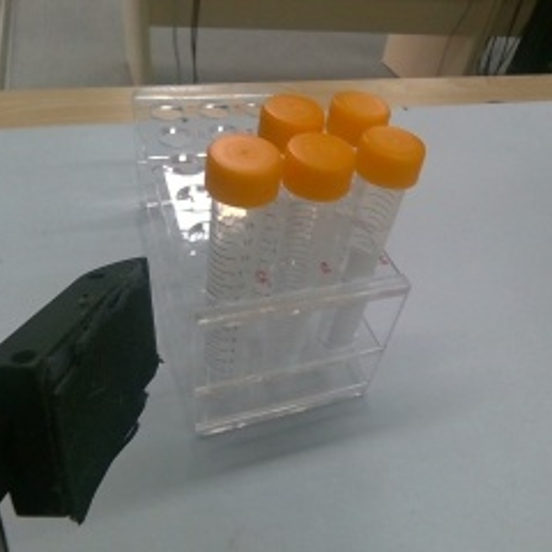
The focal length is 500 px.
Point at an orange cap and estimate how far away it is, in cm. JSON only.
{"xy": [242, 171], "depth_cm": 13.2}
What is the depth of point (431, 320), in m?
0.270
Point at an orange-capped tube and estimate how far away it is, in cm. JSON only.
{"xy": [357, 109], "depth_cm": 16.6}
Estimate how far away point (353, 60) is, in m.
2.318
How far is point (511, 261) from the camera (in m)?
0.318
